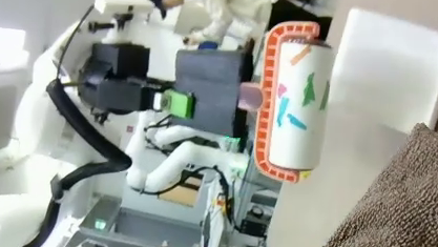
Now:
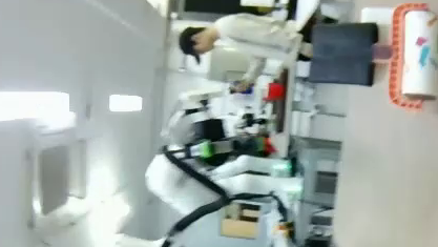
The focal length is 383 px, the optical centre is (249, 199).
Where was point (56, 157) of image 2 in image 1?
[3, 97]
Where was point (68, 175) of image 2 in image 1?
[13, 116]
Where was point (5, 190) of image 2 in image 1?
out of view
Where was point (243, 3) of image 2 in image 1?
out of view
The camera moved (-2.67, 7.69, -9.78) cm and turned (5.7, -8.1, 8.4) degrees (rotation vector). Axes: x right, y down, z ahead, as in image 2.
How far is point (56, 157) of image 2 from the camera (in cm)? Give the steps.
Same point in image 1: (3, 97)
Lens distortion: too large to triangulate
Depth by eye ~ 285.0 cm
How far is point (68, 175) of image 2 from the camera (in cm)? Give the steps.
Same point in image 1: (13, 116)
Lens distortion: too large to triangulate
Depth by eye ~ 308.4 cm
